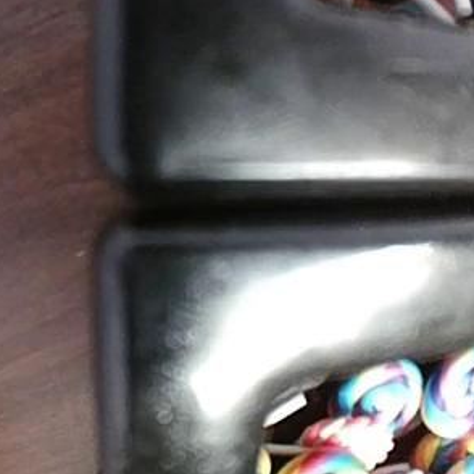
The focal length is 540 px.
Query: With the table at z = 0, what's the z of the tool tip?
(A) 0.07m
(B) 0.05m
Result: A
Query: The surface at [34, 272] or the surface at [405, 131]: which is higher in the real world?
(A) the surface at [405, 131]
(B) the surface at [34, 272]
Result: A
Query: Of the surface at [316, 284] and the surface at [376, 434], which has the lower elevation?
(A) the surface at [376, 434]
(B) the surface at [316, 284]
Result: A
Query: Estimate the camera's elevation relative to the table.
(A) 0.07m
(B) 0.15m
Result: B
